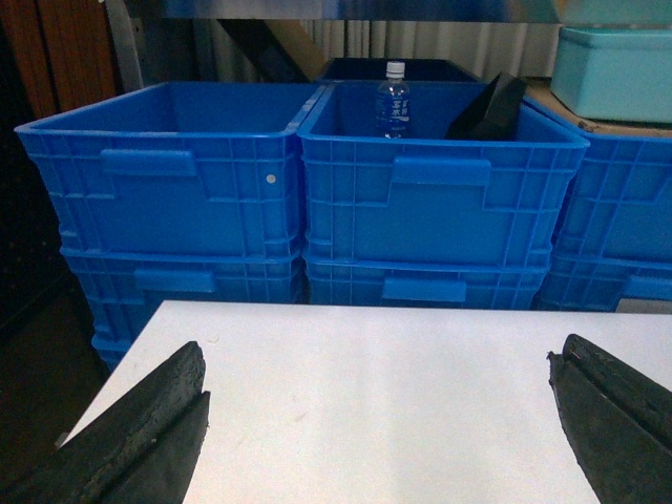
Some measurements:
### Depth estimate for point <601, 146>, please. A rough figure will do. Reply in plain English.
Maybe 48 cm.

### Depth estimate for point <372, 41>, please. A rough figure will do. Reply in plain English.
Maybe 185 cm.

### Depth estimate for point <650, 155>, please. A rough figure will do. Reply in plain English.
Maybe 48 cm.

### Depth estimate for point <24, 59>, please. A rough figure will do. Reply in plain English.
Maybe 77 cm.

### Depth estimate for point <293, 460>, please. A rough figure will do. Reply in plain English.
Maybe 35 cm.

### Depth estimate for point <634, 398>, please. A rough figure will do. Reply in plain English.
Maybe 8 cm.

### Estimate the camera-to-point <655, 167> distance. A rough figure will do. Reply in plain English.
The camera is 48 cm from point <655, 167>.

